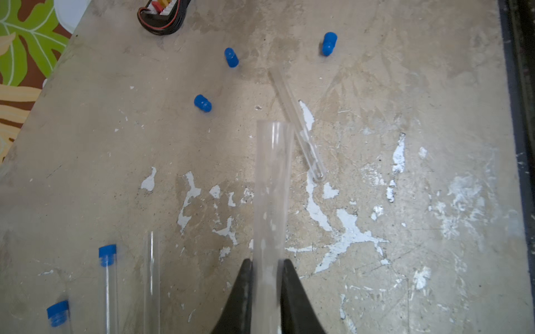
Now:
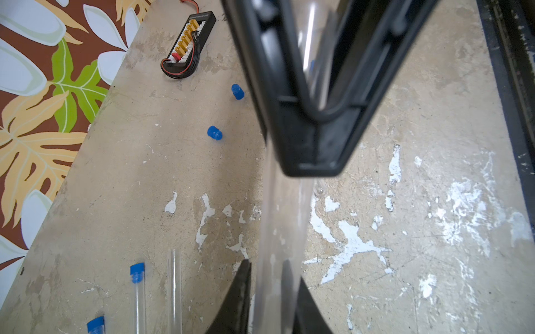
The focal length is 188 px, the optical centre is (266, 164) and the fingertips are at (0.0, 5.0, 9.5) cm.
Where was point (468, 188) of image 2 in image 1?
[470, 183]
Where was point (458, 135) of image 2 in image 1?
[465, 129]
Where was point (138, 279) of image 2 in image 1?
[108, 262]
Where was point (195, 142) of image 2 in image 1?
[178, 111]
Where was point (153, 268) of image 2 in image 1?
[126, 250]
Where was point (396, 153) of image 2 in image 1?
[402, 142]
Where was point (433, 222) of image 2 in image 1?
[432, 215]
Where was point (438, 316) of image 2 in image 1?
[429, 307]
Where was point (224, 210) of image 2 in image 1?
[211, 190]
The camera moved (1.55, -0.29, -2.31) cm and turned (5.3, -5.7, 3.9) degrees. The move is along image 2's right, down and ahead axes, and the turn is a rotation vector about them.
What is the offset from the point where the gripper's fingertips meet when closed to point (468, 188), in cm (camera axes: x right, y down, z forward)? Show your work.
In image 1: (470, 183)
Lens distortion: small
Corrected for the turn = (470, 183) rotated by (-5.3, 5.7, -3.9) degrees = (520, 188)
Parallax in x = 520 − 468 = 52 px
Pixels from centre = 520 − 266 = 254 px
Depth = (focal length × move right − pixels from centre × move ahead) / parallax = (188 × 1.55 − 254 × (-2.31)) / 52 = (291.4 − (-586.74)) / 52 = 878.14 / 52 = 16.9 cm
Right of the camera ≈ 18.3 cm
Down from the camera ≈ 2.0 cm
From the fingertips = (right, down, depth) − fingertips = (18.3, 2.0, 16.9) − (0.0, 5.0, 9.5) = (18.3, -3.0, 7.4) cm
Would closing now pinch that exact spot? no
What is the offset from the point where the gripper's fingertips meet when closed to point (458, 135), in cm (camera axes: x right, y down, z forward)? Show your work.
In image 1: (465, 129)
Lens distortion: small
Corrected for the turn = (465, 129) rotated by (-5.3, 5.7, -3.9) degrees = (503, 128)
Parallax in x = 503 − 458 = 45 px
Pixels from centre = 503 − 266 = 237 px
Depth = (focal length × move right − pixels from centre × move ahead) / parallax = (188 × 1.55 − 237 × (-2.31)) / 45 = (291.4 − (-547.47)) / 45 = 838.87 / 45 = 18.6 cm
Right of the camera ≈ 19.1 cm
Down from the camera ≈ -2.7 cm
From the fingertips = (right, down, depth) − fingertips = (19.1, -2.7, 18.6) − (0.0, 5.0, 9.5) = (19.1, -7.7, 9.1) cm
Would closing now pinch that exact spot? no
